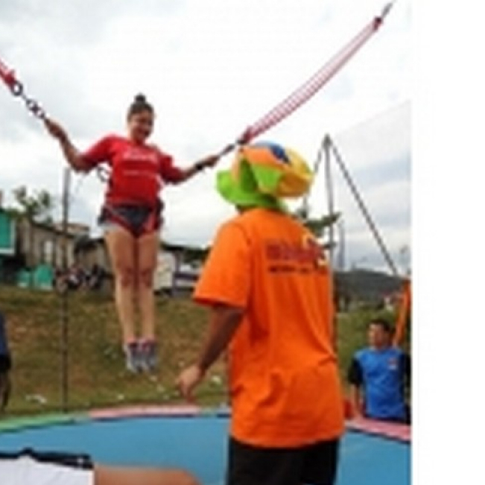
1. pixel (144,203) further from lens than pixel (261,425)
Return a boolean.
True
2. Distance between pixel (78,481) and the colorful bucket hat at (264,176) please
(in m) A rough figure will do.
Looks like 1.3 metres.
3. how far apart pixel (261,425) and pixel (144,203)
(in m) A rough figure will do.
It comes to 1.6 metres.
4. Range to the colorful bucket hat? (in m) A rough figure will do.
The camera is 3.5 metres from the colorful bucket hat.
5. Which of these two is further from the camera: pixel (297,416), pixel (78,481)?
Pixel (297,416) is the farther one.
